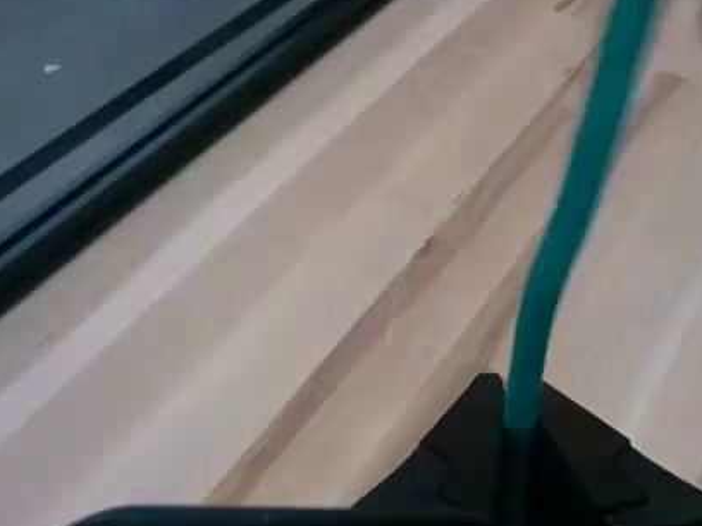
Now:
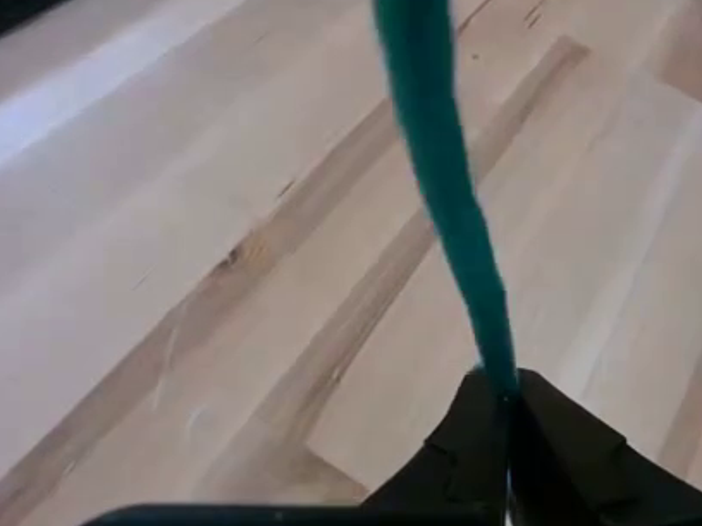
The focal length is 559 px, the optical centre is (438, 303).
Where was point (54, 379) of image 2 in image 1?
[325, 326]
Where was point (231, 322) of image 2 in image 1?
[430, 290]
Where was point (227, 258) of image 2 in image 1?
[424, 246]
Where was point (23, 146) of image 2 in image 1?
[284, 180]
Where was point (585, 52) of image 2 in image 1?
[680, 81]
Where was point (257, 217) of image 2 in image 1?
[440, 220]
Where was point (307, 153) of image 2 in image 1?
[469, 174]
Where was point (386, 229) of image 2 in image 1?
[530, 225]
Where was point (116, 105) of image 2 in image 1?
[338, 148]
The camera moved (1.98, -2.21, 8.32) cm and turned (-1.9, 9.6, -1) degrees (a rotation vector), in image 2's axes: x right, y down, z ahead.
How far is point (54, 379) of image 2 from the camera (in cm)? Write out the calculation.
In image 1: (325, 326)
Lens distortion: small
With the camera's turn undone = (325, 326) rotated by (1.9, -9.6, 1) degrees = (223, 305)
Disparity in x = 223 - 54 = 169 px
Pixels from centre = 223 - 438 = -215 px
Depth = (focal length * move right - pixels from centre * move ahead) / disparity = (559 * 1.98 - (-215) * 8.32) / 169 = (1106.82 - (-1788.8)) / 169 = 2895.62 / 169 = 17.1 cm
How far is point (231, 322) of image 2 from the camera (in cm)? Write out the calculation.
In image 1: (430, 290)
Lens distortion: small
With the camera's turn undone = (430, 290) rotated by (1.9, -9.6, 1) degrees = (336, 270)
Disparity in x = 336 - 231 = 105 px
Pixels from centre = 336 - 438 = -102 px
Depth = (focal length * move right - pixels from centre * move ahead) / disparity = (559 * 1.98 - (-102) * 8.32) / 105 = (1106.82 - (-848.64)) / 105 = 1955.46 / 105 = 18.6 cm
